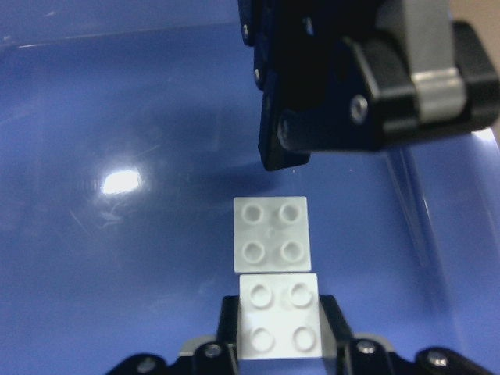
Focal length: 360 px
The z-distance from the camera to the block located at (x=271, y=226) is 15 cm.
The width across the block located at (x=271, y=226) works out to 3 cm.
